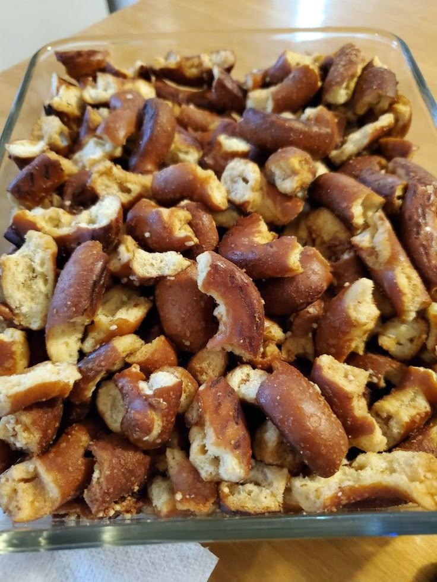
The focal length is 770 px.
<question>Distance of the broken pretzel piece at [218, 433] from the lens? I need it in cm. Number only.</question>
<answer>32.9</answer>
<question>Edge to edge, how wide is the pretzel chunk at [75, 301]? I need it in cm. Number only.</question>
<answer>2.1</answer>
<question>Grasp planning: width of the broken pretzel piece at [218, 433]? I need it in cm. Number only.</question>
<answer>2.5</answer>
